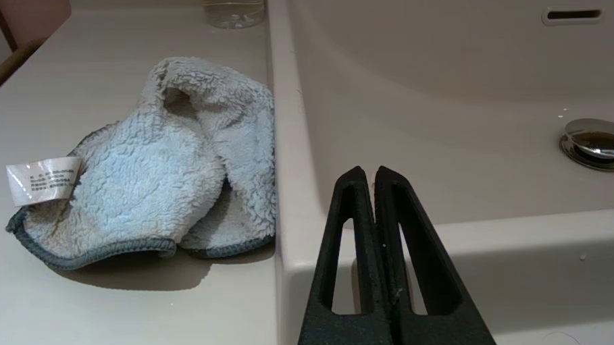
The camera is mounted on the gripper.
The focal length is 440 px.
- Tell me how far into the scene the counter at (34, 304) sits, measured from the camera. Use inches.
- Around 8.3 inches
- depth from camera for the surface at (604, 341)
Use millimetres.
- Around 176 millimetres
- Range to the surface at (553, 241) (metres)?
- Around 0.159 metres
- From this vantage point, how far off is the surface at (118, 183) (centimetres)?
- Around 20.5 centimetres
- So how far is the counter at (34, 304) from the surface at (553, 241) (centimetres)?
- Around 23.1 centimetres
